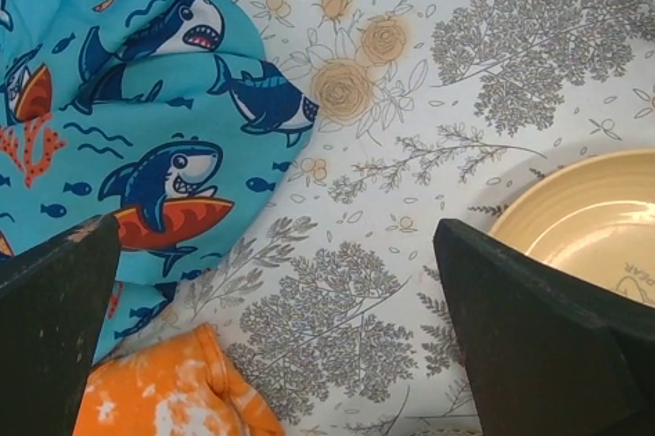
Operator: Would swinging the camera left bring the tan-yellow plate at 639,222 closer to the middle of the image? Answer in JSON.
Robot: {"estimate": "no"}
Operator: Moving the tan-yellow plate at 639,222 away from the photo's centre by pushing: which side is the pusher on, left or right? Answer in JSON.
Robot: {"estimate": "left"}
